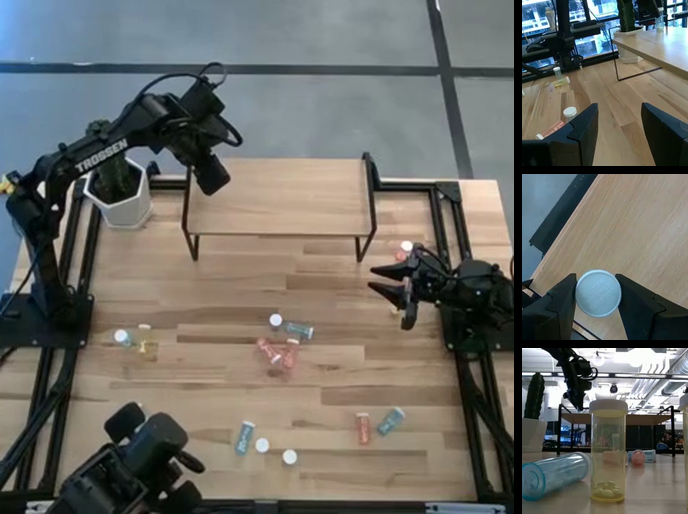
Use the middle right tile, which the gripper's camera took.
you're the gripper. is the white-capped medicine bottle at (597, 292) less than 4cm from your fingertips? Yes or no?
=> Yes
